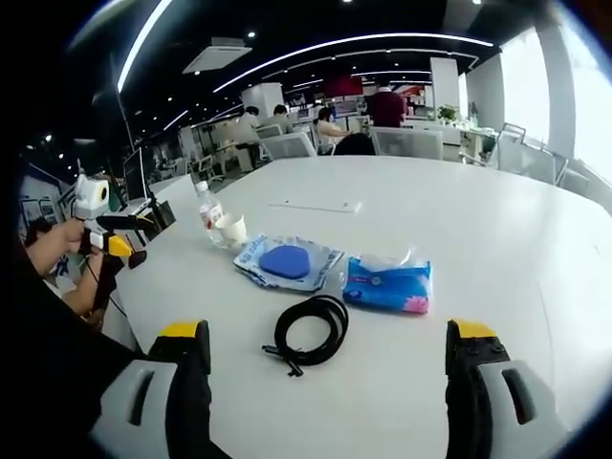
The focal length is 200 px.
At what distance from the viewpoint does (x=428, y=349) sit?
0.701 ft

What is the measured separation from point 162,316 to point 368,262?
443mm

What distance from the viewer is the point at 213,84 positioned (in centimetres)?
358.4

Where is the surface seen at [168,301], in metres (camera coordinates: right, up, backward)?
(-0.354, -0.157, -0.343)

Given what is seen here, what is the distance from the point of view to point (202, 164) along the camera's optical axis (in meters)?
3.82

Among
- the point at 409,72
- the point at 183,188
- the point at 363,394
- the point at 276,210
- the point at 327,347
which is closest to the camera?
the point at 363,394

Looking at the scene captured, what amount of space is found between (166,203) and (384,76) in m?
5.42

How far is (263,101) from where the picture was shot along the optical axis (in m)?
4.30

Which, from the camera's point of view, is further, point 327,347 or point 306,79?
point 306,79

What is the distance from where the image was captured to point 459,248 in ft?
1.17

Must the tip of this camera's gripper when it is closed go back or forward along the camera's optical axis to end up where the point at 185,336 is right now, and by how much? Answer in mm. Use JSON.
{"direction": "back", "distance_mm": 59}

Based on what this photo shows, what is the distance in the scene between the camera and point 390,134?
1033 mm

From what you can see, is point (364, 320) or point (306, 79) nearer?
point (364, 320)

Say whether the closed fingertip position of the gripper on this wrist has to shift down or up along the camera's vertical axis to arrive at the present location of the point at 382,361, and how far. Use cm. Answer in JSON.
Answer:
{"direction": "down", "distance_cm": 11.2}

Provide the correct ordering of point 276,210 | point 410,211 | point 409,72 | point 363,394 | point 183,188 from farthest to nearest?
point 409,72, point 183,188, point 276,210, point 410,211, point 363,394

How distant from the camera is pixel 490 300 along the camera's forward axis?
241 mm

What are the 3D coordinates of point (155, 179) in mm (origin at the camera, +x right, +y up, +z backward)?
(-4260, 1376, -3660)

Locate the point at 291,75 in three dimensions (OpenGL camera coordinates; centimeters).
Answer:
(-88.8, 438.8, -426.7)

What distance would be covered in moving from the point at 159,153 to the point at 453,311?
6.20 m

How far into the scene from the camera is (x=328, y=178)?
791 millimetres

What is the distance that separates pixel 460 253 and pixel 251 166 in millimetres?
4005

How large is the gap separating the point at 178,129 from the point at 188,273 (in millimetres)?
6025

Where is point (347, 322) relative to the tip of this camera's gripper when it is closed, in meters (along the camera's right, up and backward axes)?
(0.024, -0.073, -0.141)

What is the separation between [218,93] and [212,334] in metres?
6.20

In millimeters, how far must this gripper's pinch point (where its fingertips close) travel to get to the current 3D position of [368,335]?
163

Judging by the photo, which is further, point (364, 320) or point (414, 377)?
point (364, 320)

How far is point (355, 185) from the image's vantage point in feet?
2.27
